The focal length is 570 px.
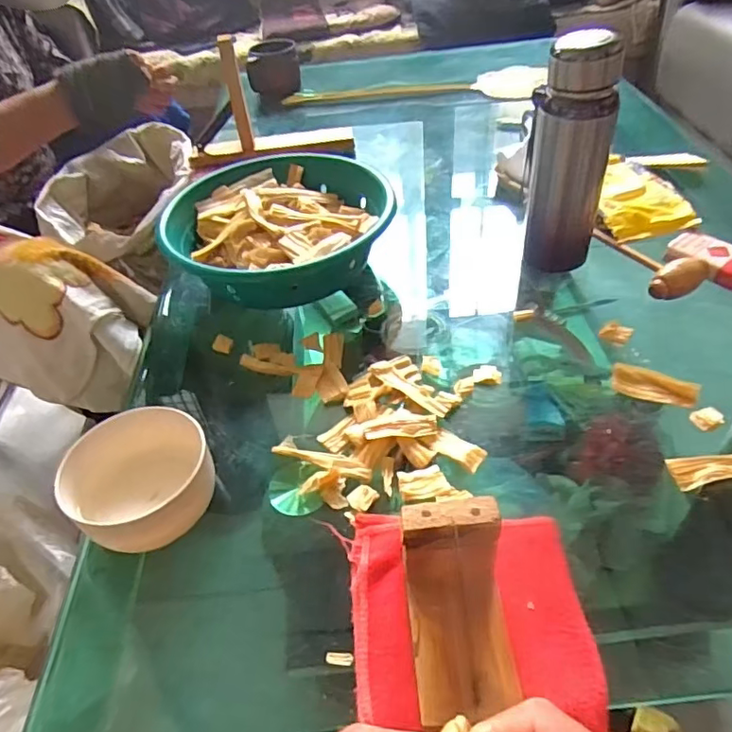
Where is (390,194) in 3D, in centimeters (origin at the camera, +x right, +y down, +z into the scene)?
(2.8, -19.7, 64.8)

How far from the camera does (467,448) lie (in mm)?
478

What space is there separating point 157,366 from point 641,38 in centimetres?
161.5

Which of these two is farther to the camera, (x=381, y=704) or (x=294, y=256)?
(x=294, y=256)

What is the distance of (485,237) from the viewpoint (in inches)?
40.72

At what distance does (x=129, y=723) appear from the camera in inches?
20.30

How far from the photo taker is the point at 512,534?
41.3 cm

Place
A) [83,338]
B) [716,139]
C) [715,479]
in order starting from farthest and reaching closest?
[716,139] → [83,338] → [715,479]

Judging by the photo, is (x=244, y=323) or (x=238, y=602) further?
(x=244, y=323)

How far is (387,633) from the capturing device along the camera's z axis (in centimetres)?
37.7

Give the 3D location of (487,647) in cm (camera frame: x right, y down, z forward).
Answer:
(7.6, 17.5, 35.2)

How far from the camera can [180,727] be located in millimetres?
696

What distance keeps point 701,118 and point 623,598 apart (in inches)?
45.68

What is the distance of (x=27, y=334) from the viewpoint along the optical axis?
721 millimetres

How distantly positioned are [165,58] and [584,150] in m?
1.475

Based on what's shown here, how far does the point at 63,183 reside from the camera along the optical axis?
0.973 meters

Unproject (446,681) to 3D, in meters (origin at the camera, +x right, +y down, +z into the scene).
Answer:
(0.048, 0.189, 0.339)

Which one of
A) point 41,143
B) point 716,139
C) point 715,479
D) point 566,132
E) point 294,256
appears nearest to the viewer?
point 715,479

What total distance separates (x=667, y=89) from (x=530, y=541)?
147.0 centimetres

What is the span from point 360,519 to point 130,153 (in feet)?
3.194

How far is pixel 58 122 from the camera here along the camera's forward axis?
917 mm

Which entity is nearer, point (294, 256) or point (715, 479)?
point (715, 479)

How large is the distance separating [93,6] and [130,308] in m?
1.449
